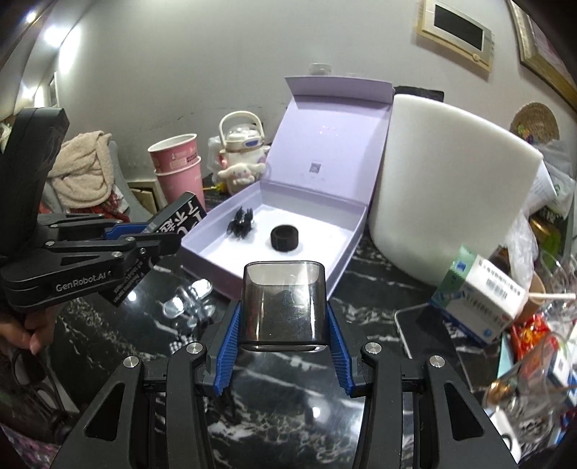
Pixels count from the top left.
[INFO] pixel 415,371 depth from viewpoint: 6.3 centimeters
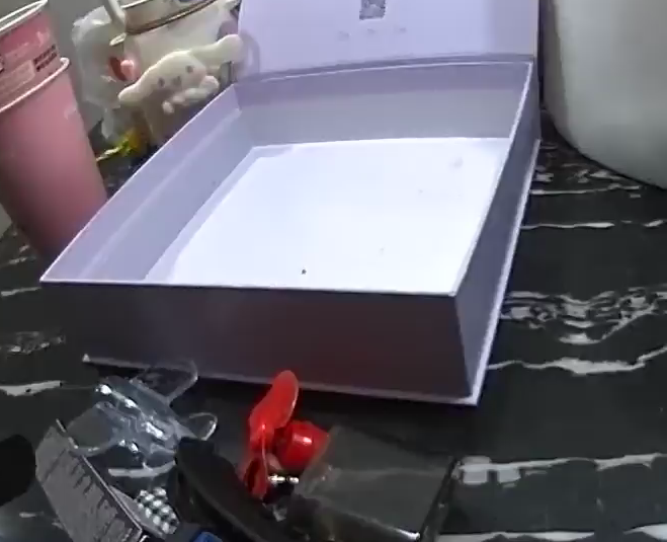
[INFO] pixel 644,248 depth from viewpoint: 28.8 centimeters
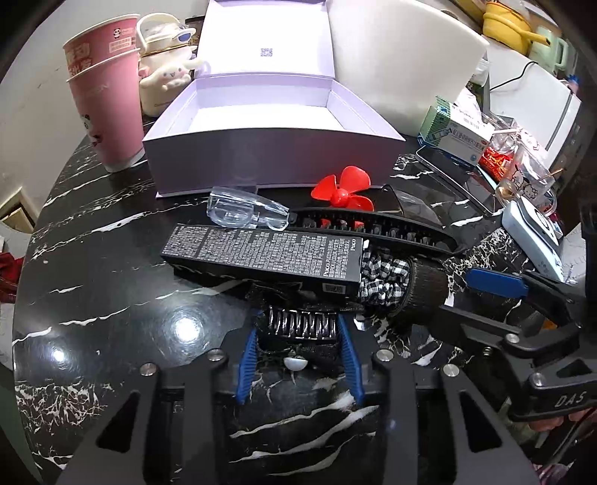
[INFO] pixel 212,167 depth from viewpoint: 16.4 centimeters
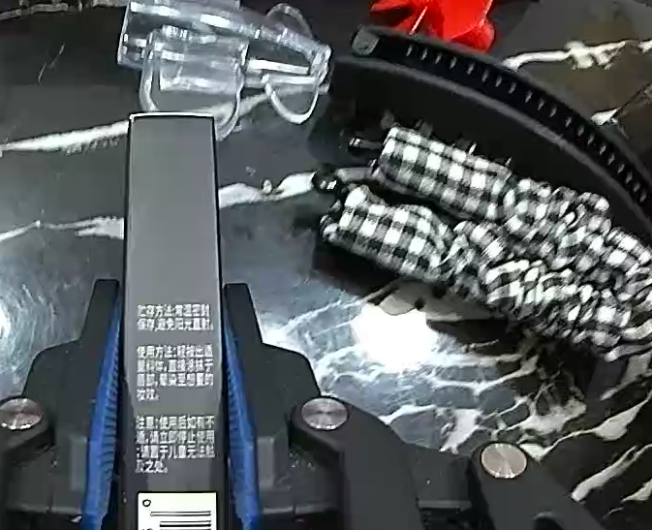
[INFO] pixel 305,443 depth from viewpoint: 8.4 centimeters
